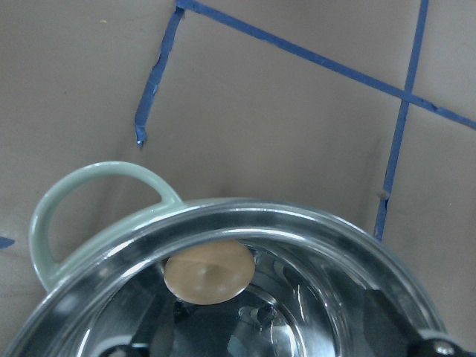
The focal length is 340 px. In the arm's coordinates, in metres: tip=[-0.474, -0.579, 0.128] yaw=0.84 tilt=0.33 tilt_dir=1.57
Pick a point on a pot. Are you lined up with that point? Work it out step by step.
Pot: pixel (328, 294)
Spot straight below the gripper: (234, 279)
Offset right in the image ≈ 0.065 m
Offset up in the image ≈ -0.013 m
Image right, in the arm's axes = (cos(yaw), sin(yaw)) = (cos(0.84), sin(0.84)) = (0.667, 0.745)
Image up, in the arm's axes = (-sin(yaw), cos(yaw)) = (-0.745, 0.667)
Move = offset right × image right + offset up × image up = 0.065 × (0.667, 0.745) + (-0.013) × (-0.745, 0.667) = (0.053, 0.040) m
New position = tip + move = (-0.474, -0.579) + (0.053, 0.040) = (-0.421, -0.539) m
Length of the move = √(0.053² + 0.040²) = 0.066 m
Lined up (within 0.02 m)? 0.066 ≥ 0.02, so no
